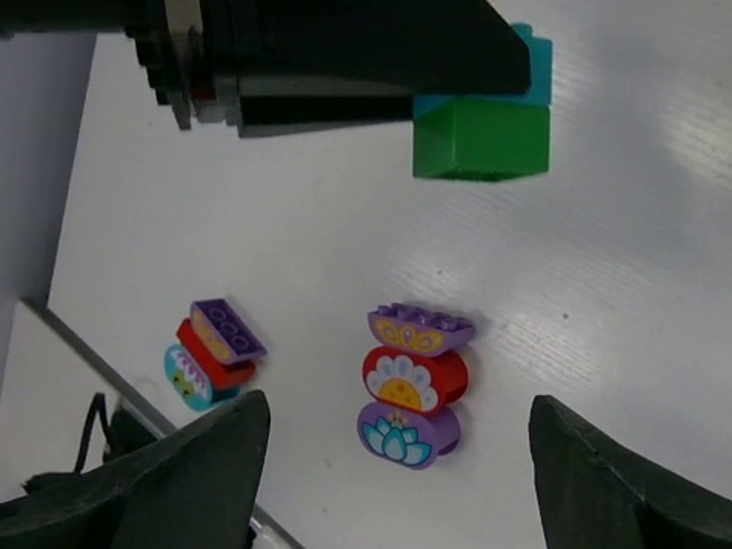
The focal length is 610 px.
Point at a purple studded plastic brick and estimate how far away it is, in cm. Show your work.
Position in the image: (414, 329)
Edge pixels: (369, 319), (467, 342)
Size in the image = sqrt((467 - 369)^2 + (342 - 319)^2) = 101 px
Actual size ≈ 6.6 cm
Distance = focal length * actual size / size in the image = 610 * 6.6 / 101 = 39.9 cm
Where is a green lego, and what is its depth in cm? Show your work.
Position in the image: (475, 140)
Edge pixels: (414, 139), (549, 139)
Size in the image = 549 - 414 = 135 px
Actual size ≈ 4.1 cm
Distance = focal length * actual size / size in the image = 610 * 4.1 / 135 = 18.5 cm
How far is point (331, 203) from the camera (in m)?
0.437
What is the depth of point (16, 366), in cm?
68.9
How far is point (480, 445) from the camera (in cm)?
40.1
